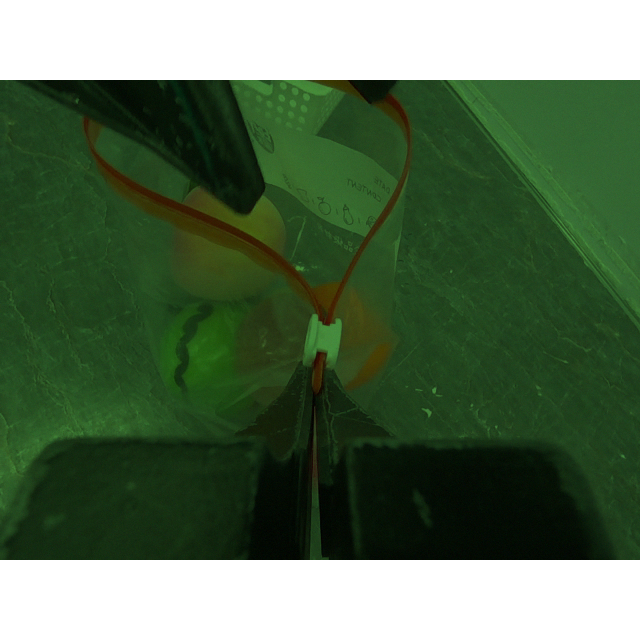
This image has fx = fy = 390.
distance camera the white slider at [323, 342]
Somewhere near 90 millimetres.
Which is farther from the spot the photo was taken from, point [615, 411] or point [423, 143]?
Point [423, 143] is farther.
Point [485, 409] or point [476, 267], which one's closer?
Point [485, 409] sits closer.
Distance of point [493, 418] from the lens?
Maybe 394 millimetres.
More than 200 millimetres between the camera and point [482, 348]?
Yep
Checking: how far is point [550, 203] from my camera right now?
Its depth is about 581 millimetres.
